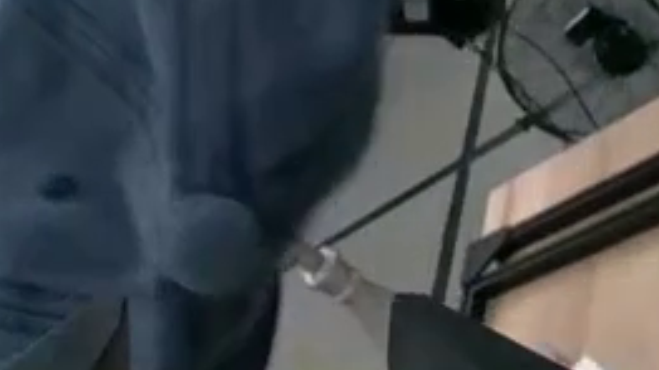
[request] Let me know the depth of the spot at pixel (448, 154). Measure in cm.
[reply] 327.9 cm
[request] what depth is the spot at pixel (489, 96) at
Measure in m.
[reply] 3.319 m
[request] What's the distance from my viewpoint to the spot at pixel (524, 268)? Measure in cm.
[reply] 89.6 cm
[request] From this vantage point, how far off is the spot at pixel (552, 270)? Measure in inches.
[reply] 34.7 in
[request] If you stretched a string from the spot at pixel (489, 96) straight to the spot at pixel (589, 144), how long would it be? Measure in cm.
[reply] 237.9 cm
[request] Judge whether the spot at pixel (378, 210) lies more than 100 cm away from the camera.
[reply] Yes
